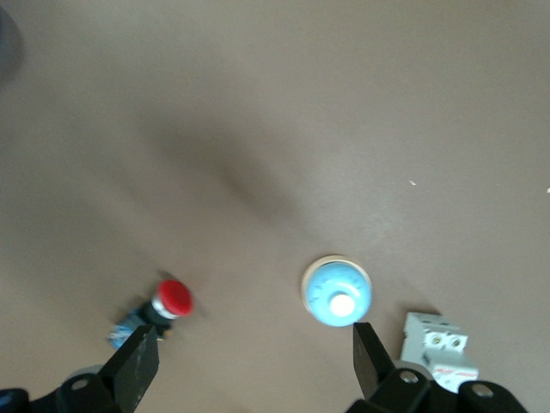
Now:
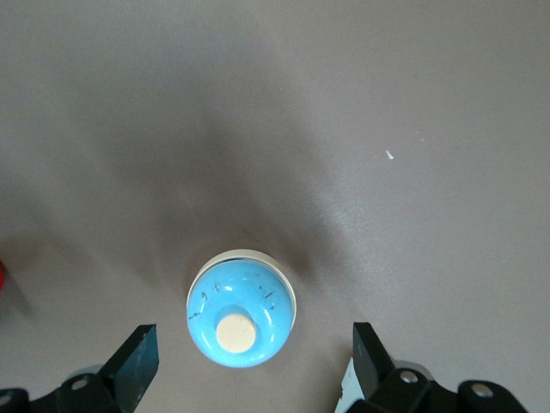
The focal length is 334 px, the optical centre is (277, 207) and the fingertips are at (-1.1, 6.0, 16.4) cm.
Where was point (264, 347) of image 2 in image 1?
[358, 310]
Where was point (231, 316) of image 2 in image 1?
[337, 296]
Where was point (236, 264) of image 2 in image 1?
[333, 266]
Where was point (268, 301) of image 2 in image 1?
[356, 284]
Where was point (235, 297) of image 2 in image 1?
[337, 285]
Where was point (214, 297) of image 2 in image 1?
[325, 287]
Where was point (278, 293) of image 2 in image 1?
[360, 279]
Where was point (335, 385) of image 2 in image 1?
[400, 331]
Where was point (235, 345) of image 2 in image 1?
[342, 312]
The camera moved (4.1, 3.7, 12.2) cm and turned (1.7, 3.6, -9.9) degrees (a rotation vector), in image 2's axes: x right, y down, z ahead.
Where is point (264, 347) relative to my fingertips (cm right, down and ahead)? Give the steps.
In image 1: (358, 310)
Lens distortion: small
Without the rotation = (358, 310) rotated by (-1.7, -3.6, 9.9) degrees = (317, 330)
Disparity in x = 317 - 264 = 53 px
Pixels from centre = 317 - 277 = 40 px
Depth = (focal length * move right - pixels from centre * move ahead) / disparity = (334 * 4.1 - 40 * 12.2) / 53 = (1369.4 - 488) / 53 = 881.4 / 53 = 16.6 cm
Right of the camera = (x - centre x) * depth / focal length = (264 - 277) * 16.6 / 334 = -0.6 cm
Down from the camera = (y - centre y) * depth / focal length = (347 - 207) * 16.6 / 334 = 7.0 cm
Offset = (right, down, depth) - fingertips = (-0.6, 7.0, 16.6) - (-1.1, 6.0, 16.4) = (0.5, 1.0, 0.2) cm
Between the fingers? maybe
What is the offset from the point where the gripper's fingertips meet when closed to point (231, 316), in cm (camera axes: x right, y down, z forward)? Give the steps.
In image 1: (337, 296)
Lens distortion: small
Without the rotation = (337, 296) rotated by (-1.7, -3.6, 9.9) degrees = (299, 313)
Disparity in x = 299 - 231 = 68 px
Pixels from centre = 299 - 277 = 22 px
Depth = (focal length * move right - pixels from centre * move ahead) / disparity = (334 * 4.1 - 22 * 12.2) / 68 = (1369.4 - 268.4) / 68 = 1101 / 68 = 16.2 cm
Right of the camera = (x - centre x) * depth / focal length = (231 - 277) * 16.2 / 334 = -2.2 cm
Down from the camera = (y - centre y) * depth / focal length = (316 - 207) * 16.2 / 334 = 5.3 cm
Offset = (right, down, depth) - fingertips = (-2.2, 5.3, 16.2) - (-1.1, 6.0, 16.4) = (-1.1, -0.7, -0.2) cm
Between the fingers? yes
